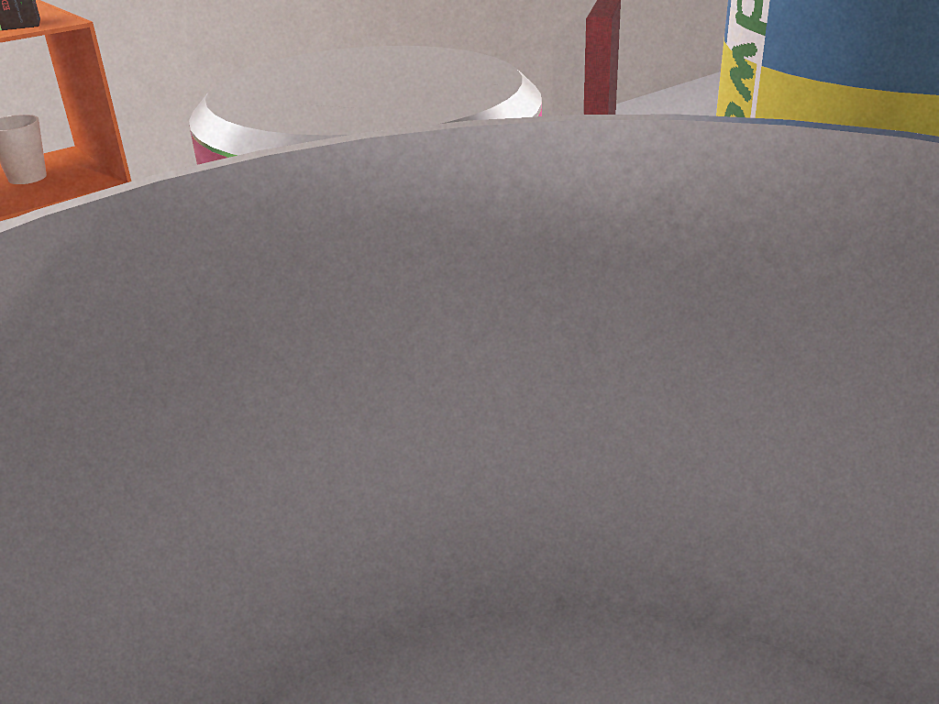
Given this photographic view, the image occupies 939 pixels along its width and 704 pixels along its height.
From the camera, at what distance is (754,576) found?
19.0cm

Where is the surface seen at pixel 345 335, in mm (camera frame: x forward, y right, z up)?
(163, -22, 3)

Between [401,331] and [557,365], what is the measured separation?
0.101 ft

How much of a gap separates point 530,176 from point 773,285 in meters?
0.05

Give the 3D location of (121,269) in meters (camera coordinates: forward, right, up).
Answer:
(0.136, -0.051, 0.012)

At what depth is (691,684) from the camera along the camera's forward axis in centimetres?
18.9

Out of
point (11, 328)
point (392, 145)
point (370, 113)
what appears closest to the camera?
point (11, 328)

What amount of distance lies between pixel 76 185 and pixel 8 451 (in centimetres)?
126.0

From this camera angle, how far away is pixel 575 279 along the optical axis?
16.6cm

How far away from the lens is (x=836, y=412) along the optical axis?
165 millimetres

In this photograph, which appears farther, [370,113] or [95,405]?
[370,113]

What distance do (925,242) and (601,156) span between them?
0.05 m

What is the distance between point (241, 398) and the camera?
158 mm

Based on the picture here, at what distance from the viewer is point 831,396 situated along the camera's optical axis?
16.4 cm

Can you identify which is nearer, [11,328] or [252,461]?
[11,328]

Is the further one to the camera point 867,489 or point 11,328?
point 867,489

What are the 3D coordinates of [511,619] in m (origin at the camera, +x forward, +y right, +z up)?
(0.205, 0.009, -0.060)

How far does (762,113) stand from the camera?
0.17 m

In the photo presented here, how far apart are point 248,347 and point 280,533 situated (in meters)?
0.04

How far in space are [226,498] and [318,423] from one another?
0.83 inches

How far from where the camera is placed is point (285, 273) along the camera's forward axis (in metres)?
0.15

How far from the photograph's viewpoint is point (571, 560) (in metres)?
0.20

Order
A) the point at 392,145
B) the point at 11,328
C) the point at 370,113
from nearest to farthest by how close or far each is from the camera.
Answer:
the point at 11,328 < the point at 392,145 < the point at 370,113
